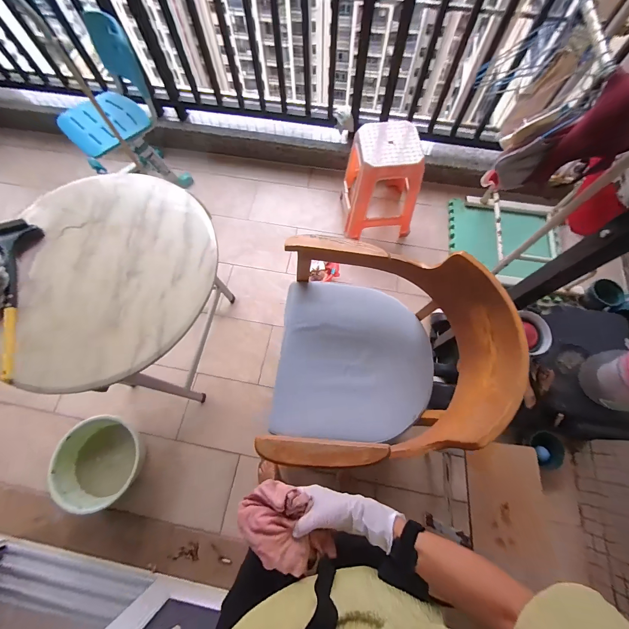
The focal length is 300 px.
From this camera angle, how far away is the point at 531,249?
150.2 centimetres

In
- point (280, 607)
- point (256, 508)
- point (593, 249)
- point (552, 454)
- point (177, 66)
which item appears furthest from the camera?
point (177, 66)

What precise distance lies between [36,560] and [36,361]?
1.001m

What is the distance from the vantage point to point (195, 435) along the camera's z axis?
1.338m

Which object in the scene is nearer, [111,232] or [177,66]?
[111,232]

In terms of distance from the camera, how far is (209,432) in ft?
4.396

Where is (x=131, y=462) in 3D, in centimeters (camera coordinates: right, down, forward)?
(-77.9, 62.9, 127.7)

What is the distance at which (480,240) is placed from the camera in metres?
1.383

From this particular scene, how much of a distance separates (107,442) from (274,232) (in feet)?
4.089

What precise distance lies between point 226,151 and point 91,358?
1553mm

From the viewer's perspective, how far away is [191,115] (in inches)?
75.81

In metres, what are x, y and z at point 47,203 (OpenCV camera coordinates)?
(-0.808, -0.335, 0.900)

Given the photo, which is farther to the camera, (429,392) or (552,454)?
(552,454)

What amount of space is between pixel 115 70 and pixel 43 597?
2.302 m

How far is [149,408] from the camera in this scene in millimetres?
1356

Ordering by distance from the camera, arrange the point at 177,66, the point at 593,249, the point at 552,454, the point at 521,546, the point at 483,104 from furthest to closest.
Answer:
the point at 177,66
the point at 483,104
the point at 552,454
the point at 521,546
the point at 593,249

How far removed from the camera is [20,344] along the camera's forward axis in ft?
2.553

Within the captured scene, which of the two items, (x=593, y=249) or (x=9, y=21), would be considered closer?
(x=593, y=249)

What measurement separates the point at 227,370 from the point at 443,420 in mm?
983

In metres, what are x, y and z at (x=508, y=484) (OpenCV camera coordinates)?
(0.558, 0.487, 0.852)

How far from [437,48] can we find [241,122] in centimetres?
123.4

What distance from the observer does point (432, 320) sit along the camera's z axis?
4.406ft

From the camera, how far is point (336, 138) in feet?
6.097
